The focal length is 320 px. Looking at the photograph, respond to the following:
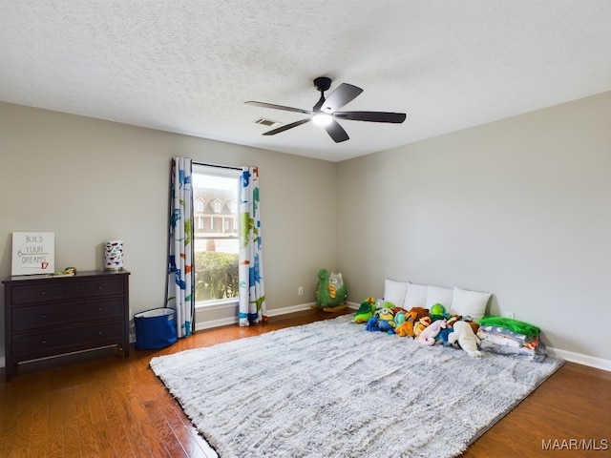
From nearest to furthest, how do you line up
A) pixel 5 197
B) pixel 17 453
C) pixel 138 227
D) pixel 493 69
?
pixel 17 453 < pixel 493 69 < pixel 5 197 < pixel 138 227

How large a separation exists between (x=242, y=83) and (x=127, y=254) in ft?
7.83

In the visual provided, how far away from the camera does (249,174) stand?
457cm

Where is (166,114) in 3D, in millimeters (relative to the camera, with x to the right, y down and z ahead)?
(-1478, -1224, 3414)

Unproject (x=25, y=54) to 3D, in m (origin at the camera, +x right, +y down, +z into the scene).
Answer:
(-1.99, -1.24, 2.28)

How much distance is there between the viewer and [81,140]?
346 centimetres

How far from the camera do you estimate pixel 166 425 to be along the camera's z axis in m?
2.18

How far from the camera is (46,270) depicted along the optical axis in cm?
316

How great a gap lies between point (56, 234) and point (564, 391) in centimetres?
487

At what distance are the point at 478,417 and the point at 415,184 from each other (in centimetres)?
304

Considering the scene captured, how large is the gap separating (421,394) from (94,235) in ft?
11.8

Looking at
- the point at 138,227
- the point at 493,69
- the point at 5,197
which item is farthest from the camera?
the point at 138,227

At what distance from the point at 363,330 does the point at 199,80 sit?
3307 millimetres

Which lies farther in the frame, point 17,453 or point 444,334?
point 444,334

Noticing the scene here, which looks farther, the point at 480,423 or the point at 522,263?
the point at 522,263

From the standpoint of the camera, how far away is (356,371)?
2.90 meters

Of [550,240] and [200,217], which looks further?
[200,217]

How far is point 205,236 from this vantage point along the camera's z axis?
4418 mm

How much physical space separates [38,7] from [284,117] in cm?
216

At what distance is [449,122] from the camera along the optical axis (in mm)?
3752

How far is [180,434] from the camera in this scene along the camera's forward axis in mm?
2078

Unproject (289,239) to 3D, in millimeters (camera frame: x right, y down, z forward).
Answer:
(-253, 161, 5160)

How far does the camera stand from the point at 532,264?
3406 millimetres
